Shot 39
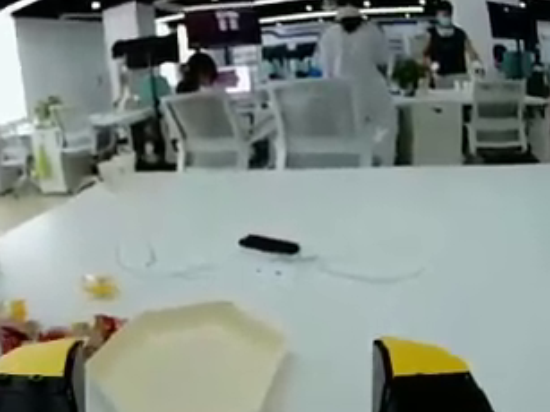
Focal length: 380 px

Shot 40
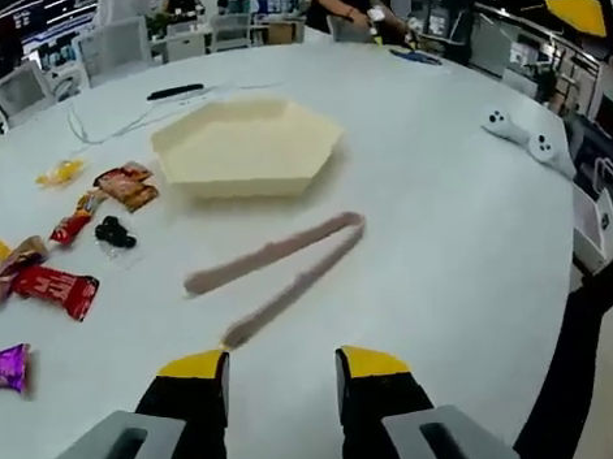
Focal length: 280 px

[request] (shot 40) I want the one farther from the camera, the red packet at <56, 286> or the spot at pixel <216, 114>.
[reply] the spot at pixel <216, 114>
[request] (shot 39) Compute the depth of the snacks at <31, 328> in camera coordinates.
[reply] 0.441 m
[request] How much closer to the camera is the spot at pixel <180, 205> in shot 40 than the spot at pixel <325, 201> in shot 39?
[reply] 0.648 m
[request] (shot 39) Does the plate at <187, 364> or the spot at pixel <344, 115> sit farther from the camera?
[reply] the spot at pixel <344, 115>
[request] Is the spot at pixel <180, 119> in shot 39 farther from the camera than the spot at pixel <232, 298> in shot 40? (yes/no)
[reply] yes
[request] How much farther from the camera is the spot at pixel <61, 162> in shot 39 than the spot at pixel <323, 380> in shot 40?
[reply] 3.446 m
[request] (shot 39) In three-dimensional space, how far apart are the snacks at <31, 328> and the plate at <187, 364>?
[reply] 0.245 m
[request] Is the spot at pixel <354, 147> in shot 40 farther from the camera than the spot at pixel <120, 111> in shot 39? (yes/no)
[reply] no
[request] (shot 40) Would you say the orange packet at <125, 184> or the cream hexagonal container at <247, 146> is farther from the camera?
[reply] the cream hexagonal container
